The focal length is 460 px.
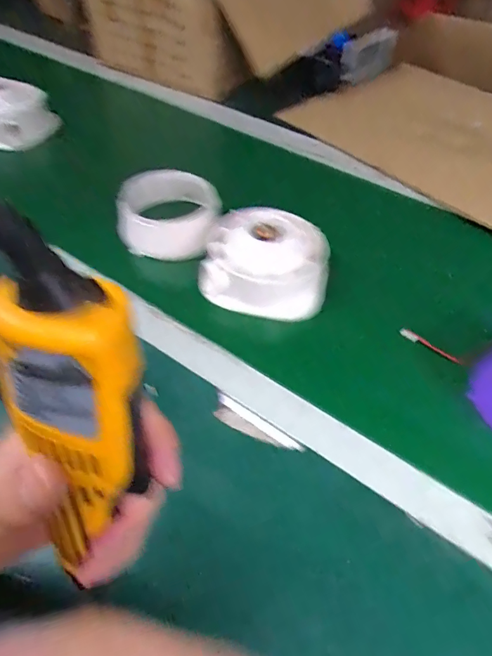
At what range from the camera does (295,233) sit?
504 mm

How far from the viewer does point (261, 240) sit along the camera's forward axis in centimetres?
50.2

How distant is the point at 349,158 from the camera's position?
0.737m

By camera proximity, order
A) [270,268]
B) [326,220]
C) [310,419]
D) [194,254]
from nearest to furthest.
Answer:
[310,419], [270,268], [194,254], [326,220]

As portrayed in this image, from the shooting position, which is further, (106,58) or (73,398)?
(106,58)

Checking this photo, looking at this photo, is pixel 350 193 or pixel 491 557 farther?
pixel 350 193

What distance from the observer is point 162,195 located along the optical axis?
2.052 ft

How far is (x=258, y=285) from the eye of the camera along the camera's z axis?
1.620ft

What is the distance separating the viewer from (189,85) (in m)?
1.249

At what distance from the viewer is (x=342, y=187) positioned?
0.675 meters

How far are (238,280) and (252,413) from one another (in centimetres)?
15.1

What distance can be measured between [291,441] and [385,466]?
8.1cm

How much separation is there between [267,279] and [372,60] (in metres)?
0.574

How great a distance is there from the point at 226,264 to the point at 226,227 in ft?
0.217

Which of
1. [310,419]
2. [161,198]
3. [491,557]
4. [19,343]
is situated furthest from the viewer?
[161,198]

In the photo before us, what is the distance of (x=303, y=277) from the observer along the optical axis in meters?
0.493

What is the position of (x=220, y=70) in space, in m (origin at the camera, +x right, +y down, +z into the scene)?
(-0.058, -0.596, 1.053)

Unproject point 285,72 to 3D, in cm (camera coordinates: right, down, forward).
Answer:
(7.6, -49.1, 87.4)

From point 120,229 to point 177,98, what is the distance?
0.460 m

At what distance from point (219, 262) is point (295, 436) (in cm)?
21.4

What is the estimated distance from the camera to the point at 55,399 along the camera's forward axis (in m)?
0.140

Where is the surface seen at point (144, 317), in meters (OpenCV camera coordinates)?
(-0.110, -0.011, 0.495)

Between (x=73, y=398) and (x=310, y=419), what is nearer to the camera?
(x=73, y=398)
